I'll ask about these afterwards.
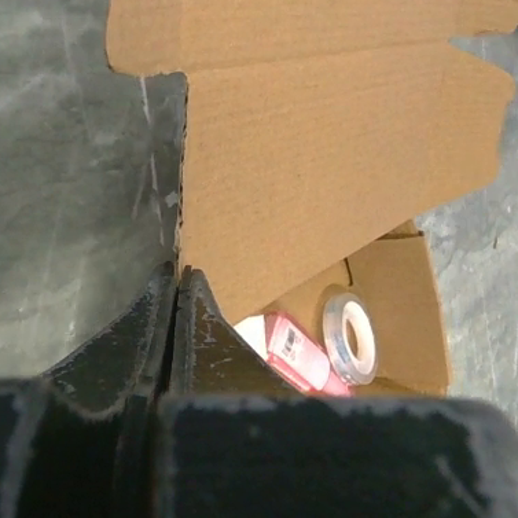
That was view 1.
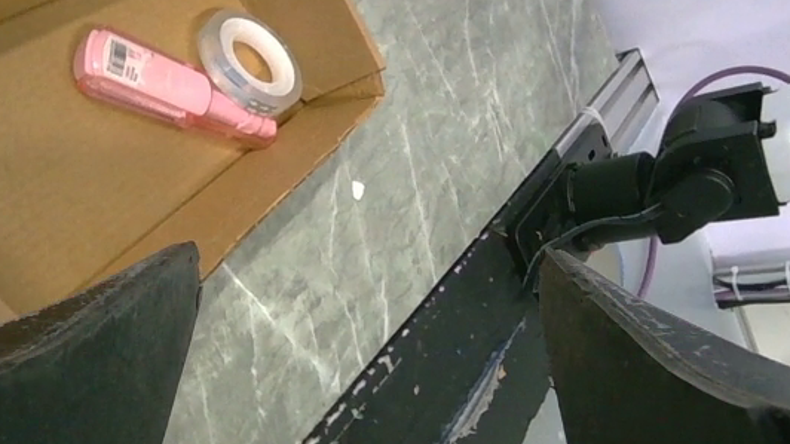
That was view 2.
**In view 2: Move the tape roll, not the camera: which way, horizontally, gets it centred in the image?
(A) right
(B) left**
A

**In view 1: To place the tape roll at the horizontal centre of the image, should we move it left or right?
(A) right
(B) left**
B

